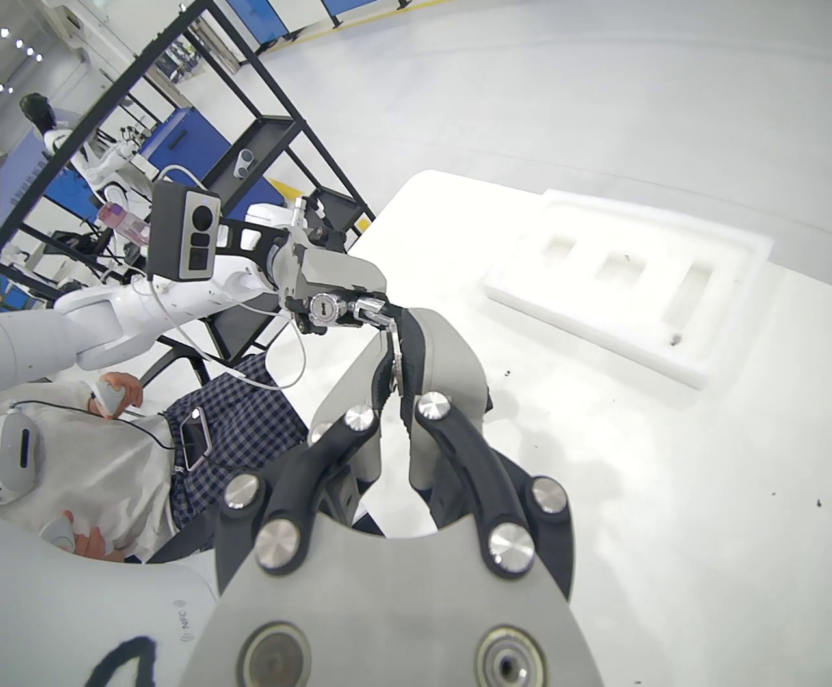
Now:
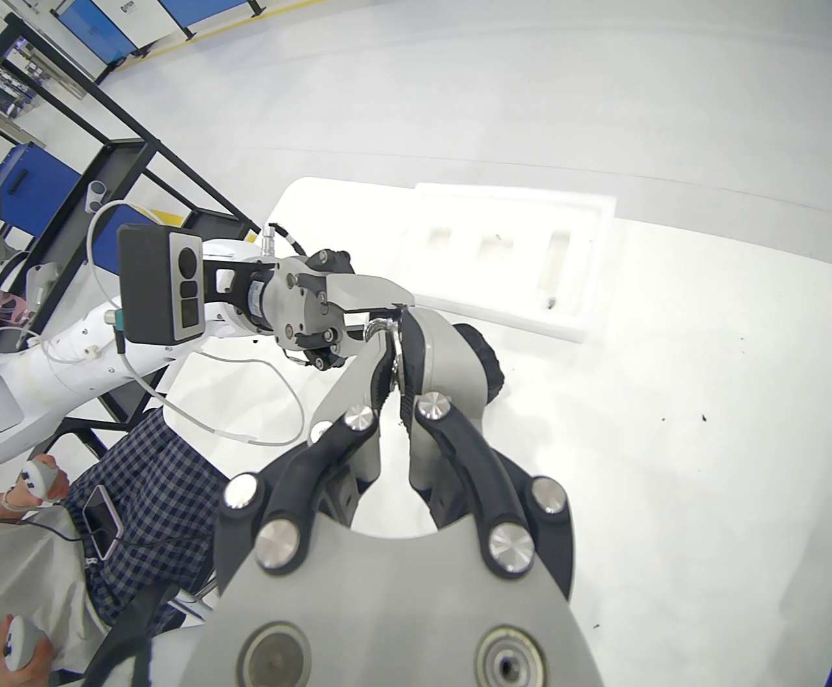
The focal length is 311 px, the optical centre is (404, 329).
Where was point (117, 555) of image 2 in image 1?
[201, 470]
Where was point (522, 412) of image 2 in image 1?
[614, 448]
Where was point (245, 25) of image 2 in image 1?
[389, 17]
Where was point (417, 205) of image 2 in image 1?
[541, 211]
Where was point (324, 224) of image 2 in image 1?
[439, 218]
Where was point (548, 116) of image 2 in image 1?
[695, 135]
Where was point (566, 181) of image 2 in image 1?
[704, 209]
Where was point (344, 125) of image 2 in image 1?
[467, 122]
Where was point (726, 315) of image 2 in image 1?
out of view
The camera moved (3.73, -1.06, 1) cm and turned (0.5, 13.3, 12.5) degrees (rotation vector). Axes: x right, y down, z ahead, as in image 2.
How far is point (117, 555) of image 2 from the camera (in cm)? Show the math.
Same point in image 1: (201, 470)
Lens distortion: too large to triangulate
Depth by eye ≈ 53.4 cm
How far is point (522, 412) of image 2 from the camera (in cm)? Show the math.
Same point in image 1: (614, 448)
Lens distortion: too large to triangulate
Depth by eye ≈ 39.6 cm
